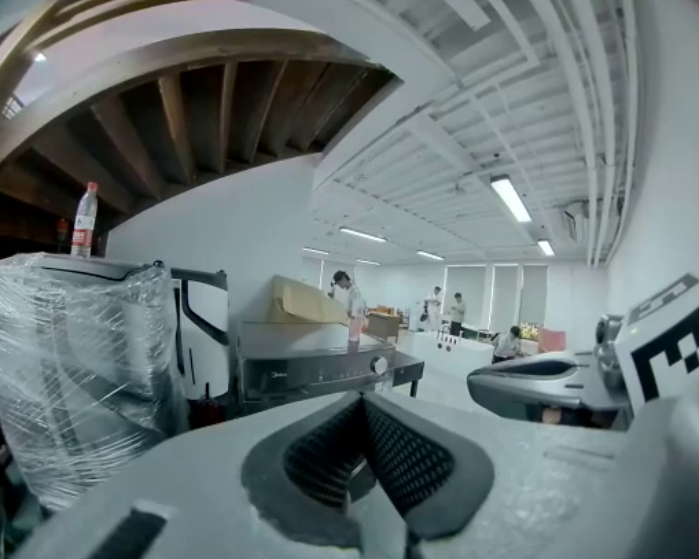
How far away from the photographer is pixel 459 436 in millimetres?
58

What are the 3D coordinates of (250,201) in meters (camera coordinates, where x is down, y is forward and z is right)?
(-0.725, 1.771, -0.911)

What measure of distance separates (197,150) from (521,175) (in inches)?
122.12

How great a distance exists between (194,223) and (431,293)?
5.573 meters

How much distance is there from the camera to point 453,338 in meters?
3.572

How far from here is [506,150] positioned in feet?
5.216

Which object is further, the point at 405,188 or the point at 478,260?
the point at 478,260

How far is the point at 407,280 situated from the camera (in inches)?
235.61

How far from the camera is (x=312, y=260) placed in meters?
5.728

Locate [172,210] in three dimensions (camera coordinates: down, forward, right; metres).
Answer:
(-0.580, 1.395, -1.464)

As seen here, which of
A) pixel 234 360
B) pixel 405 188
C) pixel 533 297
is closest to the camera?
pixel 234 360

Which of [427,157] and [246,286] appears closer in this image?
[246,286]

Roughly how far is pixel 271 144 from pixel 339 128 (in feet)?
2.156

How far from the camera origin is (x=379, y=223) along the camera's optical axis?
4.343m

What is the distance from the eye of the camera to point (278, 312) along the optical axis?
144.0 centimetres

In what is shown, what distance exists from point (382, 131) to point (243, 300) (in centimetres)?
188.1

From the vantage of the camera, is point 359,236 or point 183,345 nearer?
point 183,345

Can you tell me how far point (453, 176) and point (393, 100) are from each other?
1530mm

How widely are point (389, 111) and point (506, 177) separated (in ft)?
4.044

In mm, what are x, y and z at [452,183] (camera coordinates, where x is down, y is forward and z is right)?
(-1295, 2452, 1352)

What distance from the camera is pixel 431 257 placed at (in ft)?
18.064

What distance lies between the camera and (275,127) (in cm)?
137.5

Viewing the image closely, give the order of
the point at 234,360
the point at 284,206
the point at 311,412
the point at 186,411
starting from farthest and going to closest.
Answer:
the point at 284,206
the point at 234,360
the point at 186,411
the point at 311,412
